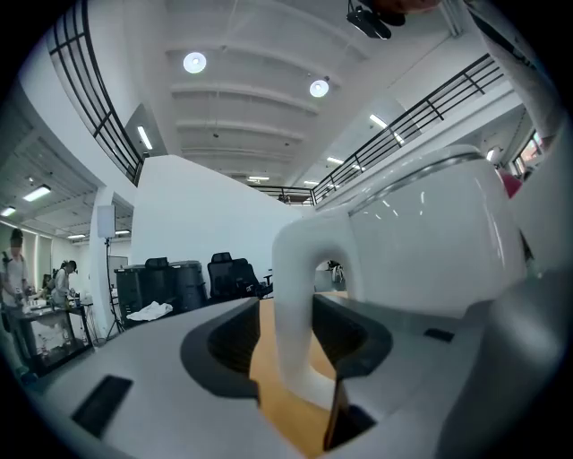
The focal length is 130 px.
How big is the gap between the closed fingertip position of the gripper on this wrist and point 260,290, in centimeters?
215.8

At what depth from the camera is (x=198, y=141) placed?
4732mm

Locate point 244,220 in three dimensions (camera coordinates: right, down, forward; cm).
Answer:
(-92.2, -24.0, 301.2)

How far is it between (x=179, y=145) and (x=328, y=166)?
772.4 centimetres

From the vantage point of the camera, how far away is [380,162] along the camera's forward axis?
120.38 inches

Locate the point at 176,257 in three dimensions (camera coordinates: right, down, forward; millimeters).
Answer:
(-2122, 532, 2213)

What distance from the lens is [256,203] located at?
10.609 feet

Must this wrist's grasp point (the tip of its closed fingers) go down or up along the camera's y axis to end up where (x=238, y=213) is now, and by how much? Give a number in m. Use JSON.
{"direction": "up", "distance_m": 0.436}

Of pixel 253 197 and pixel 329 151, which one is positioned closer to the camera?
pixel 253 197

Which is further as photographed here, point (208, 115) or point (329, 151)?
point (329, 151)

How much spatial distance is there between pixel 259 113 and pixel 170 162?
154.91 inches

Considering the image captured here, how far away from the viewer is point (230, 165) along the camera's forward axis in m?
6.790

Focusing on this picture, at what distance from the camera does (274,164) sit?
24.749 ft

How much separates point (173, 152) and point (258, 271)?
5.562 m

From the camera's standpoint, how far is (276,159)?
23.444 feet

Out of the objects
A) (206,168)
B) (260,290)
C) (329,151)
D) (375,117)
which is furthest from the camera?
(329,151)

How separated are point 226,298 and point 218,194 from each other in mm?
2184

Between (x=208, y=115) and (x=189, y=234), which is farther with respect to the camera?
(x=208, y=115)

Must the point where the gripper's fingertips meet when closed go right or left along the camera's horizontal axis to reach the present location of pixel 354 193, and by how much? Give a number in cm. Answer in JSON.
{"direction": "right", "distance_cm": 231.6}

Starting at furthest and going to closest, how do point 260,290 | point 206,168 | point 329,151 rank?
point 329,151, point 206,168, point 260,290

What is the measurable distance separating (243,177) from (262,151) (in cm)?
205.0

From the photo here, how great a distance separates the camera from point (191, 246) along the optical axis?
237.9cm

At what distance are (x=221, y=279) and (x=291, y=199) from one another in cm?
494.4

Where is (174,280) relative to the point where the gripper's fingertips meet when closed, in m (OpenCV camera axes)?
(-1.586, 0.652, 1.433)

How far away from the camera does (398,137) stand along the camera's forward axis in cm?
286.9

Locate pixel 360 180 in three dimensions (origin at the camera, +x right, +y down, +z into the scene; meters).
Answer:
(2.355, -1.570, 3.797)

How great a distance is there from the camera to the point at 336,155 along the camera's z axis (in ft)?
21.787
